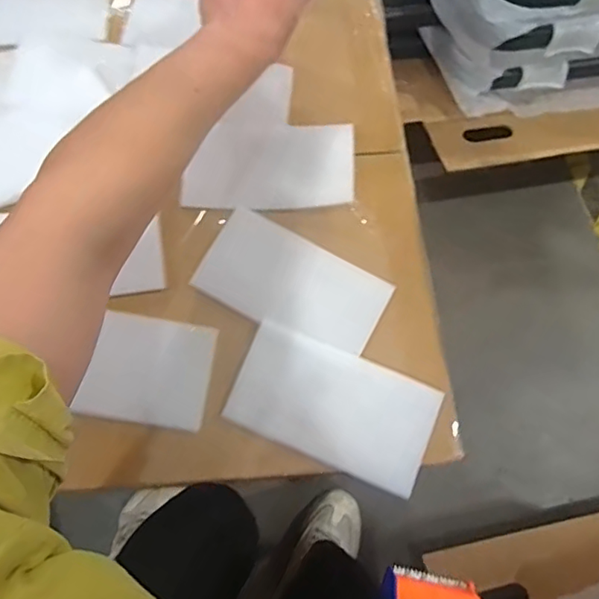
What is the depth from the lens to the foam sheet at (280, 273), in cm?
42.4
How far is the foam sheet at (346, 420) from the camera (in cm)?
39.2
